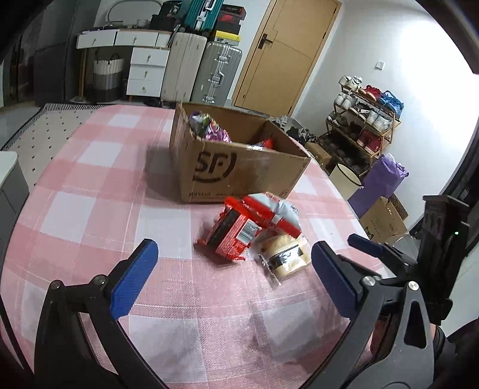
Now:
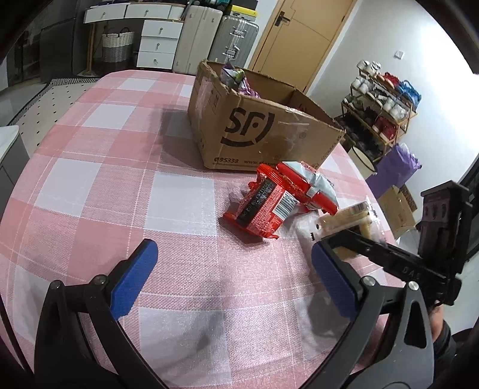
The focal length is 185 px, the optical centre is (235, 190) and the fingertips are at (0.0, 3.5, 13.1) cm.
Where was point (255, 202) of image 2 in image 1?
[222, 229]
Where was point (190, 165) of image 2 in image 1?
[170, 199]
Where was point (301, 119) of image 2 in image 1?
[261, 154]
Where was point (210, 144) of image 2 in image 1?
[184, 182]
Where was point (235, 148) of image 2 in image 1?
[205, 184]
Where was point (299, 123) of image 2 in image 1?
[261, 158]
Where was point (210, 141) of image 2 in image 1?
[184, 179]
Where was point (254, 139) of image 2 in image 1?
[221, 175]
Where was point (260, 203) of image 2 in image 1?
[225, 231]
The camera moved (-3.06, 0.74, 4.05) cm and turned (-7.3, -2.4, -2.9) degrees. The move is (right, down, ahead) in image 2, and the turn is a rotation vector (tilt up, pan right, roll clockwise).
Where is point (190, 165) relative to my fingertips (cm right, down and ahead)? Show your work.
In image 1: (170, 199)
Lens distortion: too large to triangulate
Estimated depth ≈ 25.2 cm
Right of the camera = (x − centre x) × depth / focal length = (190 − 235) × 25.2 / 185 = -6.1 cm
Down from the camera = (y − centre y) × depth / focal length = (165 − 190) × 25.2 / 185 = -3.4 cm
From the fingertips = (right, down, depth) − fingertips = (-6.1, -3.4, 25.2) − (0.0, 3.5, 13.1) = (-6.1, -6.9, 12.1) cm
Would closing now pinch that exact spot? no
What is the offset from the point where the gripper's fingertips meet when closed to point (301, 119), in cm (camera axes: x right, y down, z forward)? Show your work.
In image 1: (261, 154)
Lens distortion: too large to triangulate
Estimated depth ≈ 21.9 cm
Right of the camera ≈ 8.7 cm
Down from the camera ≈ -9.4 cm
From the fingertips = (right, down, depth) − fingertips = (8.7, -9.4, 21.9) − (0.0, 3.5, 13.1) = (8.7, -12.9, 8.8) cm
Would closing now pinch that exact spot? no
